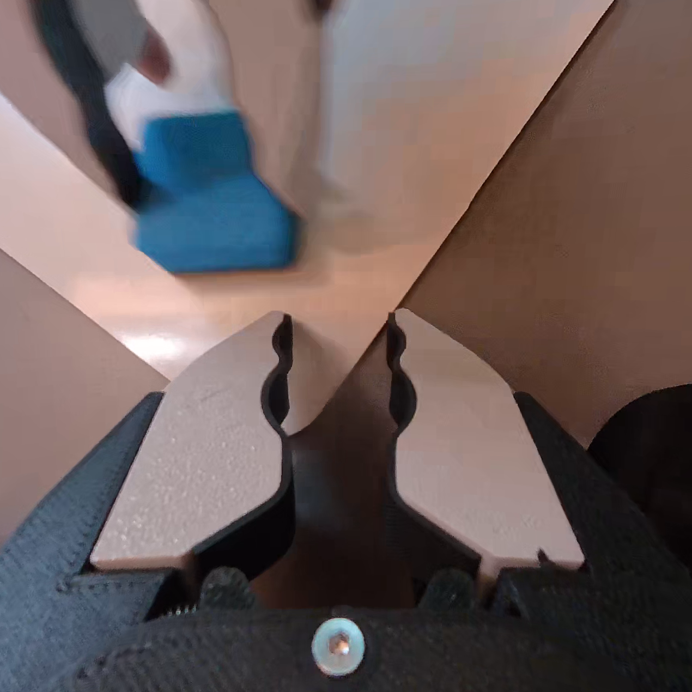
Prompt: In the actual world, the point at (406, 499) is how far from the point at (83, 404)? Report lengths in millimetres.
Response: 127 mm

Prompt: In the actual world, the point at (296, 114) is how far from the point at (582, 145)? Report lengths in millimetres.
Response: 108 mm

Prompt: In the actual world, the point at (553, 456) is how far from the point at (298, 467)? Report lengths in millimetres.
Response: 82 mm

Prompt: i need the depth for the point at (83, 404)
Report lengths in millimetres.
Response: 149 mm

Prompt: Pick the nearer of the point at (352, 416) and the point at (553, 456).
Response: the point at (553, 456)

